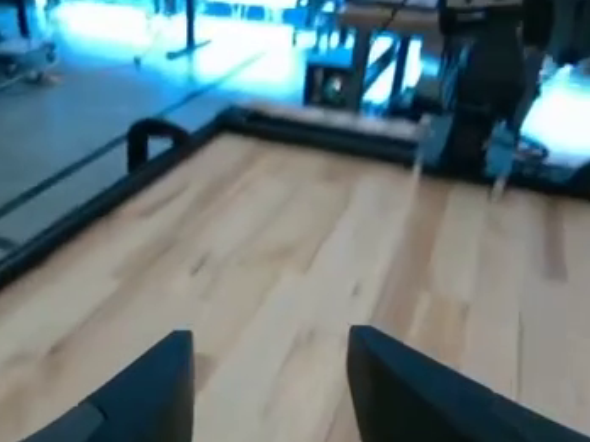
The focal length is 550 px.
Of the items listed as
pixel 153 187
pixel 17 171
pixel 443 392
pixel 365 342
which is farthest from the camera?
pixel 17 171

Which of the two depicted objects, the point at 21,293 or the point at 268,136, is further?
the point at 268,136

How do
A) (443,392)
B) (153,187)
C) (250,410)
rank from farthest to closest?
(153,187), (250,410), (443,392)

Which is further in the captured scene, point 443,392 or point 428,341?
point 428,341

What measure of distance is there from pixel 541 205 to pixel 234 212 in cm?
33.8

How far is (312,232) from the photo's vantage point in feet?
1.846

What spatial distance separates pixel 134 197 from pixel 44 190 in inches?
75.76

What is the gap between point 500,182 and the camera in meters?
0.663

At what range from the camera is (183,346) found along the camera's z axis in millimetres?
95

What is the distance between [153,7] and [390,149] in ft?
12.892

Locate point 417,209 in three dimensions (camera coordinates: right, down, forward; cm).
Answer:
(13.0, -1.2, 61.9)

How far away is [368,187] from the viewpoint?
0.653 meters

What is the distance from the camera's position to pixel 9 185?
7.315ft

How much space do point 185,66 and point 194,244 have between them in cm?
342.3

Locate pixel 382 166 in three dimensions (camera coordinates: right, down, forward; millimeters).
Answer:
(103, -65, 697)

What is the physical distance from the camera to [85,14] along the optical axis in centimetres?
430.9

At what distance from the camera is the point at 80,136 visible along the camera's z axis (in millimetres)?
2713

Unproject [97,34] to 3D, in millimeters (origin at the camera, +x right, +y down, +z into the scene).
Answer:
(-1488, -1404, 4048)

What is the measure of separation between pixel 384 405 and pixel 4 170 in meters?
2.622

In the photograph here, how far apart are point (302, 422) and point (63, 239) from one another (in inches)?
11.40

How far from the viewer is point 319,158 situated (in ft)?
2.297

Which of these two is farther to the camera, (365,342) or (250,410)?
(250,410)

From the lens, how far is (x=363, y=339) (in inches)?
3.87
